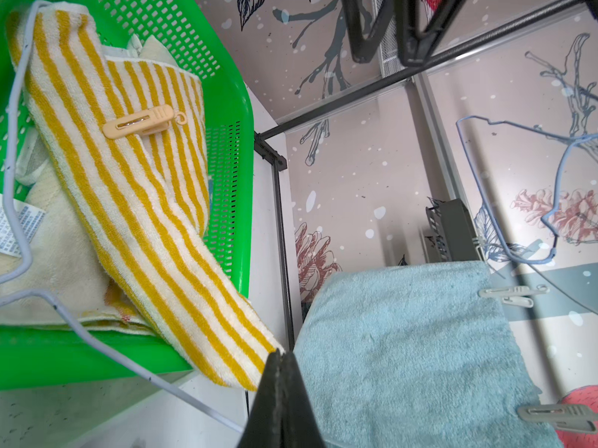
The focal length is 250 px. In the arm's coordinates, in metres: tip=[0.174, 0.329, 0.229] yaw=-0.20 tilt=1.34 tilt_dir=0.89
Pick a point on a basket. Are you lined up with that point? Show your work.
Basket: pixel (12, 364)
Spot straight below the gripper: (91, 372)
Error right in the image ≈ -0.035 m
Error up in the image ≈ 0.000 m
Image right, in the arm's axes = (cos(yaw), sin(yaw)) = (cos(-0.20), sin(-0.20)) = (0.980, -0.199)
Image up, in the arm's axes = (-sin(yaw), cos(yaw)) = (0.199, 0.980)
Move = error right × image right + error up × image up = -0.035 × (0.980, -0.199) + 0.000 × (0.199, 0.980) = (-0.034, 0.007) m
New position = tip + move = (0.174, 0.329) + (-0.034, 0.007) = (0.140, 0.336) m
Length of the move = √((-0.034)² + 0.007²) = 0.035 m
Lined up (within 0.02 m)? 0.035 ≥ 0.02, so no
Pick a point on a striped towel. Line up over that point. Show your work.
Striped towel: pixel (154, 255)
Spot straight below the gripper: (91, 372)
Error right in the image ≈ 0.022 m
Error up in the image ≈ 0.078 m
Image right, in the arm's axes = (cos(yaw), sin(yaw)) = (cos(-0.20), sin(-0.20)) = (0.980, -0.199)
Image up, in the arm's axes = (-sin(yaw), cos(yaw)) = (0.199, 0.980)
Move = error right × image right + error up × image up = 0.022 × (0.980, -0.199) + 0.078 × (0.199, 0.980) = (0.037, 0.072) m
New position = tip + move = (0.174, 0.329) + (0.037, 0.072) = (0.211, 0.401) m
Length of the move = √(0.037² + 0.072²) = 0.081 m
Lined up before the move (within 0.02 m)? 0.081 ≥ 0.02, so no
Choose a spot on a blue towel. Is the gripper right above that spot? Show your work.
Blue towel: pixel (408, 355)
Spot straight below the gripper: (91, 372)
Error right in the image ≈ 0.348 m
Error up in the image ≈ 0.038 m
Image right, in the arm's axes = (cos(yaw), sin(yaw)) = (cos(-0.20), sin(-0.20)) = (0.980, -0.199)
Image up, in the arm's axes = (-sin(yaw), cos(yaw)) = (0.199, 0.980)
Move = error right × image right + error up × image up = 0.348 × (0.980, -0.199) + 0.038 × (0.199, 0.980) = (0.349, -0.032) m
New position = tip + move = (0.174, 0.329) + (0.349, -0.032) = (0.523, 0.297) m
Length of the move = √(0.349² + (-0.032)²) = 0.350 m
Lined up (within 0.02 m)? 0.350 ≥ 0.02, so no
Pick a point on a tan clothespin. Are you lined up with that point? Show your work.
Tan clothespin: pixel (147, 122)
Spot straight below the gripper: (91, 372)
Error right in the image ≈ -0.022 m (measured in the arm's xy plane; from this camera angle, the point appears right of the landing spot)
Error up in the image ≈ 0.183 m
Image right, in the arm's axes = (cos(yaw), sin(yaw)) = (cos(-0.20), sin(-0.20)) = (0.980, -0.199)
Image up, in the arm's axes = (-sin(yaw), cos(yaw)) = (0.199, 0.980)
Move = error right × image right + error up × image up = -0.022 × (0.980, -0.199) + 0.183 × (0.199, 0.980) = (0.015, 0.184) m
New position = tip + move = (0.174, 0.329) + (0.015, 0.184) = (0.189, 0.513) m
Length of the move = √(0.015² + 0.184²) = 0.185 m
Lined up (within 0.02 m)? 0.185 ≥ 0.02, so no
